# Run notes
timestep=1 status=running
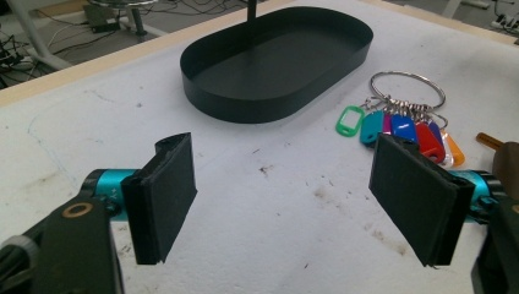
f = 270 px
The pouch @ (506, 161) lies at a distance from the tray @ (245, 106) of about 22.7 centimeters.
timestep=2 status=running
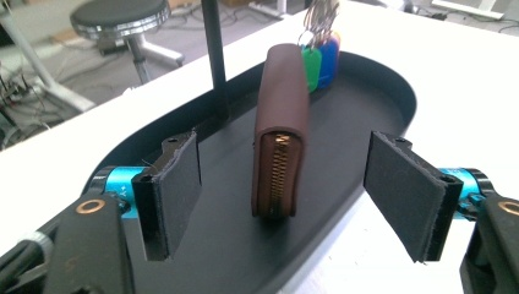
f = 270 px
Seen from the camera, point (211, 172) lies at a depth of 21.5 centimeters.
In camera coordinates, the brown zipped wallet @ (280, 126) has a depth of 11.9 centimeters.
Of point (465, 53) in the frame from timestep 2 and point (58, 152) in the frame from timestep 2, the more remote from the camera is point (465, 53) in the frame from timestep 2.
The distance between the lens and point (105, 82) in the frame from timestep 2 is 153.9 centimeters.
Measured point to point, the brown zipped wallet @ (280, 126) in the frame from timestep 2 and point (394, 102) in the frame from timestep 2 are 18.5 centimeters apart.
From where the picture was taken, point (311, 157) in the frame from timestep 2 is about 22.1 centimeters away.
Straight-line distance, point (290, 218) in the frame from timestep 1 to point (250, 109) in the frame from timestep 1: 11.1 centimeters.
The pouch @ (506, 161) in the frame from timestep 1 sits 21.8 centimeters from the camera.
